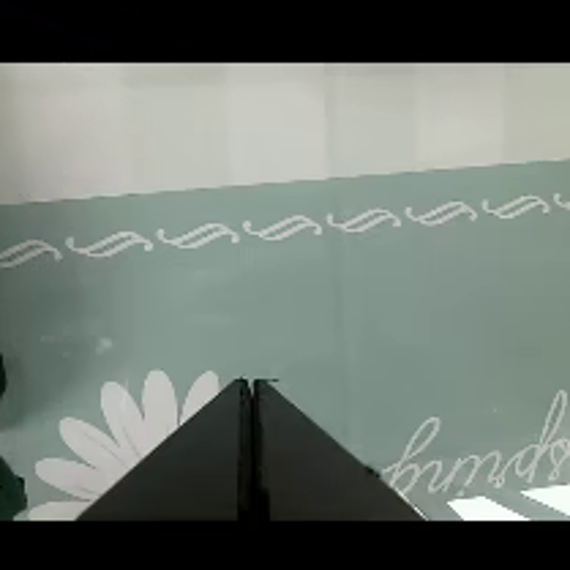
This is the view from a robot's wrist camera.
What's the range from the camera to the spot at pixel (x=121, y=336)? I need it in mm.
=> Approximately 258 millimeters.
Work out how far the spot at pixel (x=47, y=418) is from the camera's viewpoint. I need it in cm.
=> I'd say 25.7 centimeters.
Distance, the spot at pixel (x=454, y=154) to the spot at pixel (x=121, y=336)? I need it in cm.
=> Looks like 15.6 centimeters.
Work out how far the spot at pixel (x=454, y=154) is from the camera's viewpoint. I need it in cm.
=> Looks like 27.8 centimeters.
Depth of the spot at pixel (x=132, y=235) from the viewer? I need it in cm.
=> About 25.3 centimeters.
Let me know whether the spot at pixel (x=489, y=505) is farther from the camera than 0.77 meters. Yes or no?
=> No.
